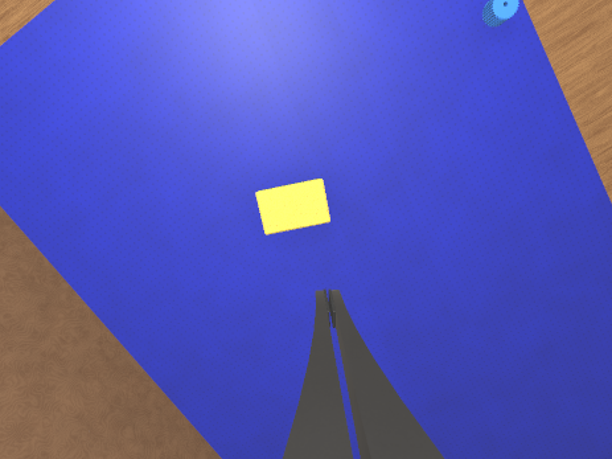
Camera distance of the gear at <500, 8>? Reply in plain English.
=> Depth: 36.9 centimetres.
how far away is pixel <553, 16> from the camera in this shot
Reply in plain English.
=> Looks like 98.2 centimetres.
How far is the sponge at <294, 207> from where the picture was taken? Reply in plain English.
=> Approximately 40.3 centimetres.
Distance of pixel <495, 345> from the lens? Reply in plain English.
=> I'd estimate 47.6 centimetres.
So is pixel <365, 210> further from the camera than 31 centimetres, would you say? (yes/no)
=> Yes.
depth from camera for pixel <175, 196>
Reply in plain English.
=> 42.9 centimetres from the camera.
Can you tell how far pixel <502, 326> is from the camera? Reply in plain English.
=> 46.9 centimetres from the camera.
